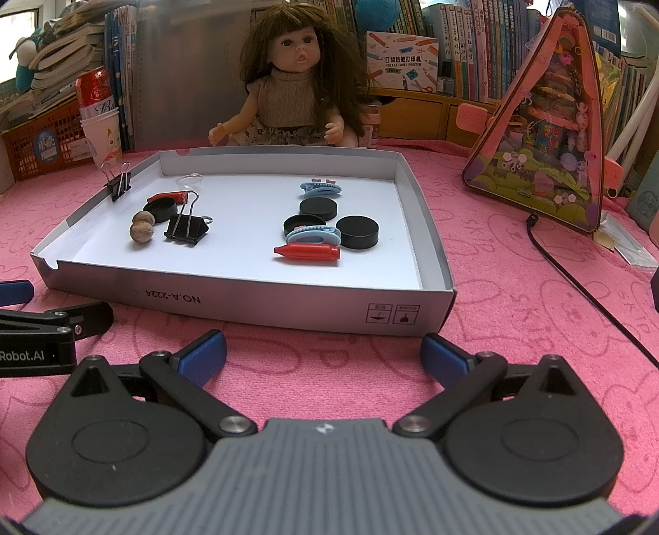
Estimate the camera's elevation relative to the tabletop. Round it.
5 in

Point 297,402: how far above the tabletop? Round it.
0 in

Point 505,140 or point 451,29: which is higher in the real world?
Point 451,29

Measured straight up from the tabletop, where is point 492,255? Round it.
0 in

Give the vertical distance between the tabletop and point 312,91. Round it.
3 in

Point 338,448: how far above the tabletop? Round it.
3 in

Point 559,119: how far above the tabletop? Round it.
5 in

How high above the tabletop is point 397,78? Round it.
4 in

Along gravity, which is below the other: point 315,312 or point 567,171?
Point 315,312

